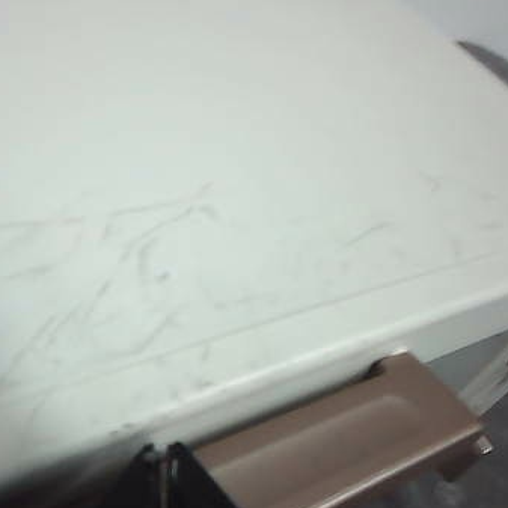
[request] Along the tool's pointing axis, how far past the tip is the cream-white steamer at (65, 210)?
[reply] 0.054 meters.
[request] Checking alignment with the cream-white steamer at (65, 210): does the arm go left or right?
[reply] From what I can see, left.
